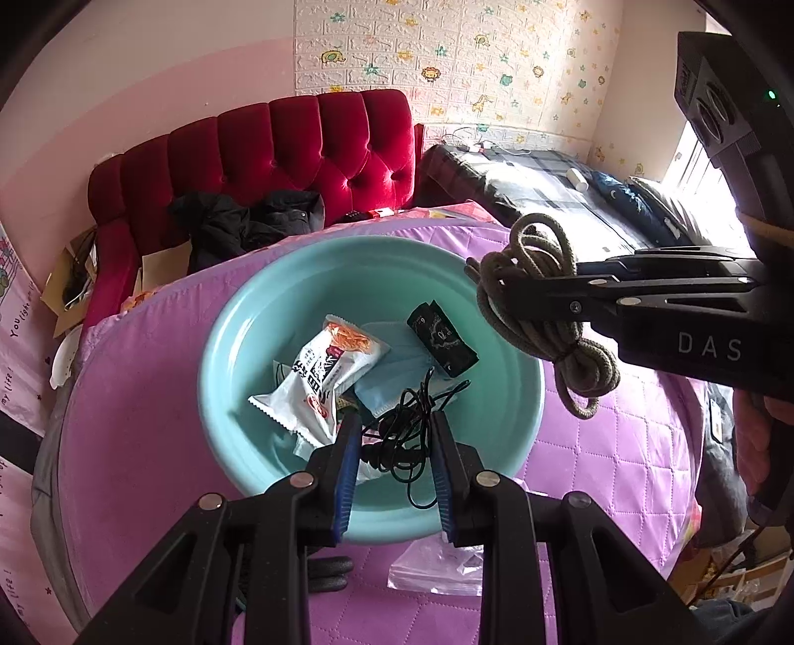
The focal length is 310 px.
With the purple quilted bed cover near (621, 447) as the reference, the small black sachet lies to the left in the picture.
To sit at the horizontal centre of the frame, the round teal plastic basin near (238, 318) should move right.
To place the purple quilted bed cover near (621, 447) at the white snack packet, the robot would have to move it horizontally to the left in the image.
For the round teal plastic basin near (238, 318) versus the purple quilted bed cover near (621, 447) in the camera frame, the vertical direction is up.
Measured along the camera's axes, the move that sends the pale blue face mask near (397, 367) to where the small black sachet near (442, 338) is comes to 4.3 centimetres right, 2.8 centimetres up and 0.2 centimetres forward.
